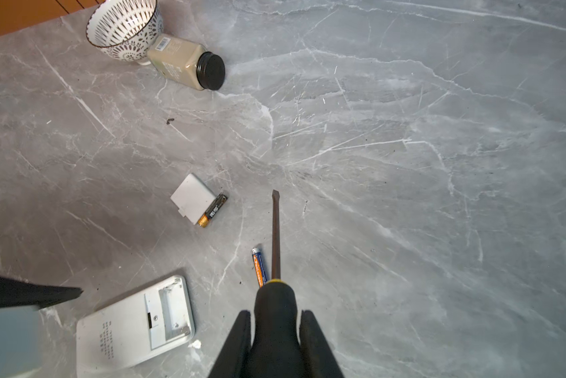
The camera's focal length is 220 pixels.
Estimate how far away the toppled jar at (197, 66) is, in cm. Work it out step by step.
Actual size ≈ 11.0 cm
Edge pixels: (149, 47), (225, 77)
Apparent size = √((225 - 149)² + (77 - 47)²) = 82 px
Depth = focal length · actual size / apparent size = 220 · 11.0 / 82 = 29.5 cm
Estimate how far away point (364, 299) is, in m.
0.208
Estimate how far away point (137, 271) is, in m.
0.261
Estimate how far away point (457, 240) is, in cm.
20.8
